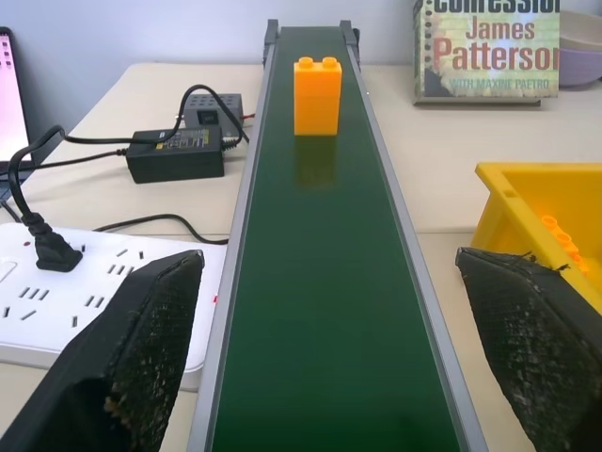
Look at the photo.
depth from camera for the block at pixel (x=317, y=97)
25.5 centimetres
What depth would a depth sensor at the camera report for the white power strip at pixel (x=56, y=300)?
21.9 centimetres
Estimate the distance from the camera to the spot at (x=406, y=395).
12.9 centimetres
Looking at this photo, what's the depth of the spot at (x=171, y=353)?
7.7 centimetres
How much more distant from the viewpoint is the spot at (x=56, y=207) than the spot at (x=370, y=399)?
20.0 centimetres
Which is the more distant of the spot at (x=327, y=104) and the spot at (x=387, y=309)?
the spot at (x=327, y=104)
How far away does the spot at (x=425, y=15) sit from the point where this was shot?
45.7 centimetres
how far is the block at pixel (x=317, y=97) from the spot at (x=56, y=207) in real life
25.2 centimetres
